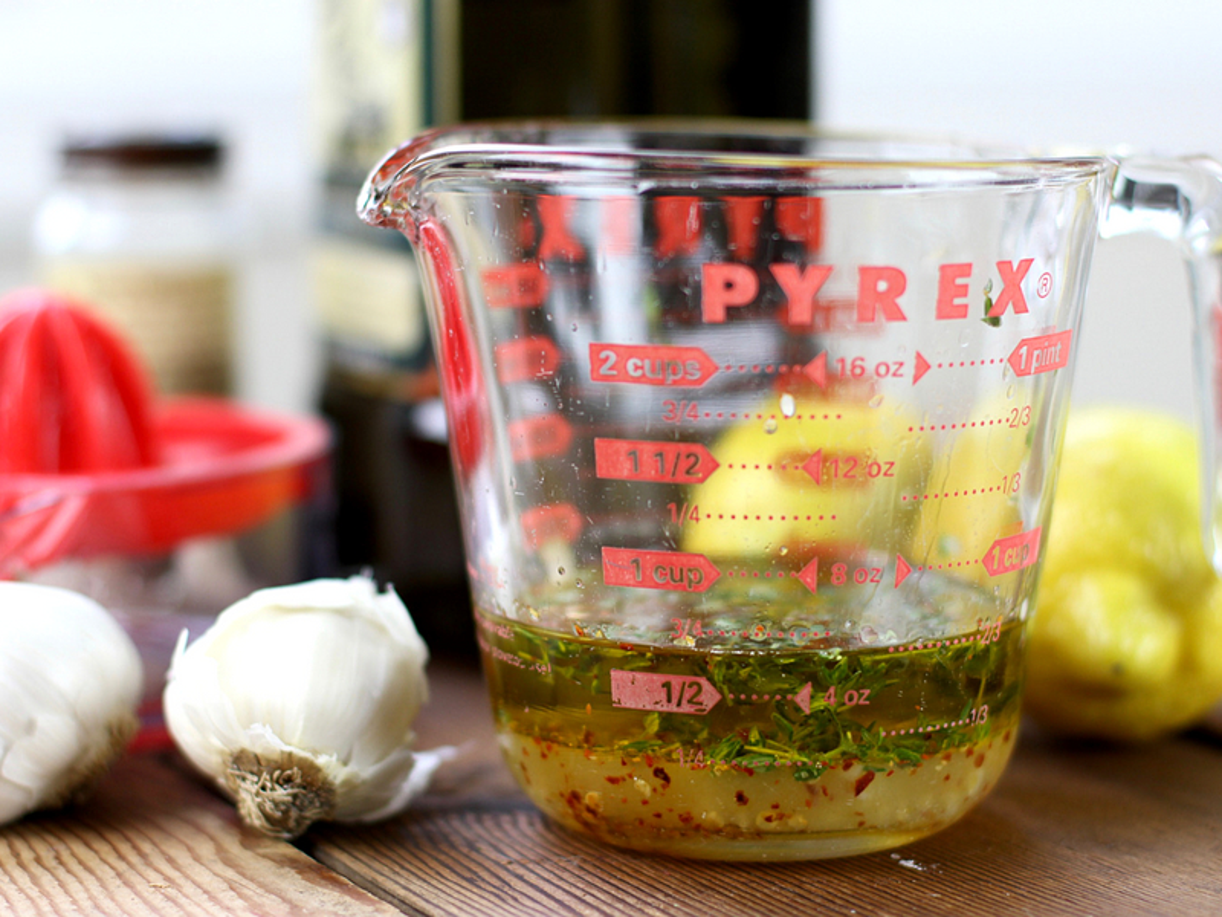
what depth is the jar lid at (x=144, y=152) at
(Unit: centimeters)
roughly 65.4 centimeters
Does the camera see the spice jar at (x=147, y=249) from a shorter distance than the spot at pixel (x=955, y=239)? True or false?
false
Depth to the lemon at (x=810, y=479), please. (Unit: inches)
roughly 15.9 inches
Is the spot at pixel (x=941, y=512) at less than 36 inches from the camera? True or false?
true
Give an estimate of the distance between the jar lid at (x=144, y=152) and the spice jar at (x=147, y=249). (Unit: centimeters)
roughly 3.1 centimeters
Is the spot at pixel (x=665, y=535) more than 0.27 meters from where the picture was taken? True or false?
true
